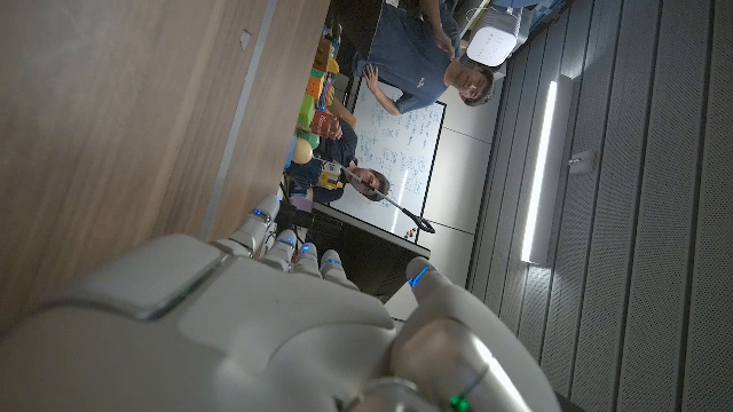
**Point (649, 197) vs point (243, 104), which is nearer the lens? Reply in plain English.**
Point (243, 104) is the nearer one.

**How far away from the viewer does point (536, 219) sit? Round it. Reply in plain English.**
The camera is 1.6 m from point (536, 219).

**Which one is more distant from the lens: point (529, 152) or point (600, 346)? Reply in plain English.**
Point (529, 152) is farther.

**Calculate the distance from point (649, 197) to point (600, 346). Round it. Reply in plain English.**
It's about 0.7 m.

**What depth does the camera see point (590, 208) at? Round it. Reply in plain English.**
Somewhere near 1.4 m.

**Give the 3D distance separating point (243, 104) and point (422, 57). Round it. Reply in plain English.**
Around 1.4 m.

